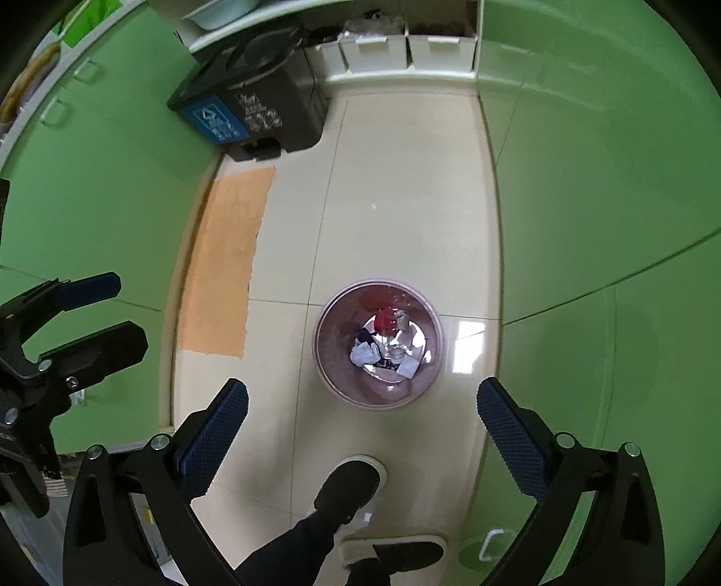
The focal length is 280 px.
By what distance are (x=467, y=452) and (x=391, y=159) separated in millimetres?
791

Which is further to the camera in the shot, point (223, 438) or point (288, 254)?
point (288, 254)

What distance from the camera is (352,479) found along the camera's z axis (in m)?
0.546

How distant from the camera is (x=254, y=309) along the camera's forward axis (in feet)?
2.347

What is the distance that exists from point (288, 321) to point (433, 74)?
909mm

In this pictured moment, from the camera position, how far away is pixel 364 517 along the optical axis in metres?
0.562

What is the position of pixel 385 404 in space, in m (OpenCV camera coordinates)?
(0.038, 0.167, 0.448)

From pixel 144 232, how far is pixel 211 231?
0.245 meters

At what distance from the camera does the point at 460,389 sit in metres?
0.578

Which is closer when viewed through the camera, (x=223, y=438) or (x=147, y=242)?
(x=223, y=438)

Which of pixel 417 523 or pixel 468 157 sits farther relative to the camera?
pixel 468 157

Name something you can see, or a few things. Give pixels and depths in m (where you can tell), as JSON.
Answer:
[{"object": "crumpled white paper ball", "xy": [364, 354], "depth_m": 0.602}, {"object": "pink waste bin", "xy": [325, 360], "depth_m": 0.464}, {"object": "clear bottle", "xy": [399, 338]}]

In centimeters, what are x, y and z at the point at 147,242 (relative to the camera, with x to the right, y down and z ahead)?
(-61.7, -18.2, 60.1)

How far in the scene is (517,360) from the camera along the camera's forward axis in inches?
16.36

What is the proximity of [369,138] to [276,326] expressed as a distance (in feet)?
2.023

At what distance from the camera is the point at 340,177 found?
73.1 cm

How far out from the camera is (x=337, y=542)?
554 mm

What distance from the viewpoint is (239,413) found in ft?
0.321
